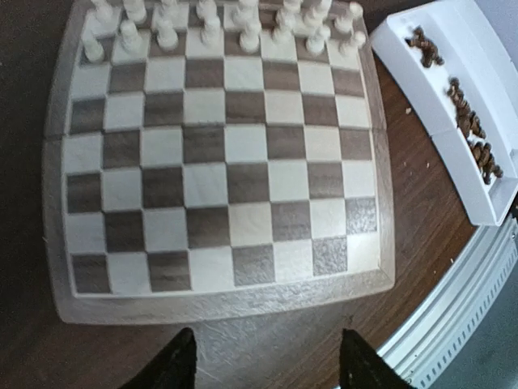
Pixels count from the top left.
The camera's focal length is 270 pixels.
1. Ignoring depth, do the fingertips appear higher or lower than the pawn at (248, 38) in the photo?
lower
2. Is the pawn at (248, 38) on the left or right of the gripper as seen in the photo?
left
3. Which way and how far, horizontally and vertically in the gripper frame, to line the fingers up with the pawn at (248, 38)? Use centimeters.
1.7 cm to the left; 12.9 cm up
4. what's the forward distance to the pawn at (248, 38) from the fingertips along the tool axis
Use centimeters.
approx. 17.3 cm
